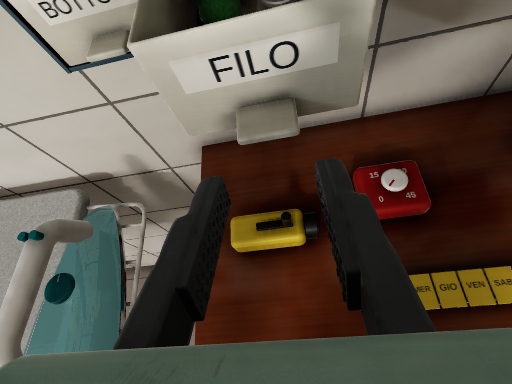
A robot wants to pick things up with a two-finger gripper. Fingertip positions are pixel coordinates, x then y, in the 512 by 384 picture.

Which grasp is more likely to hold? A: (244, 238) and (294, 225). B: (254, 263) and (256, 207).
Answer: B

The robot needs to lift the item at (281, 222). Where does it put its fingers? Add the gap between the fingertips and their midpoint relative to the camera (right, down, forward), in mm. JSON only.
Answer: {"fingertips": [[265, 208], [273, 257]], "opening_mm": 79, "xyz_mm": [20, 60, 415]}

